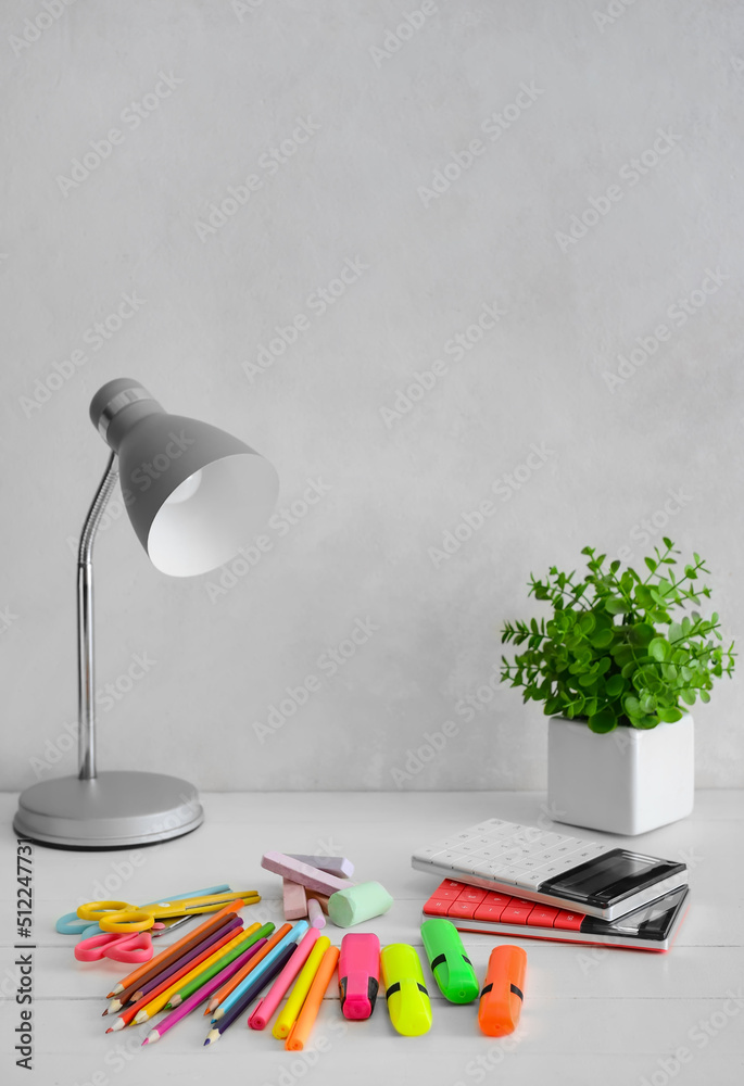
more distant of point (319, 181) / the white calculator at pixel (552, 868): point (319, 181)
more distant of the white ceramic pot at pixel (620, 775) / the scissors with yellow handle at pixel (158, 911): the white ceramic pot
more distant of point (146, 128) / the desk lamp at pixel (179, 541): point (146, 128)
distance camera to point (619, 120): 128 cm
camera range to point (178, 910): 95 cm
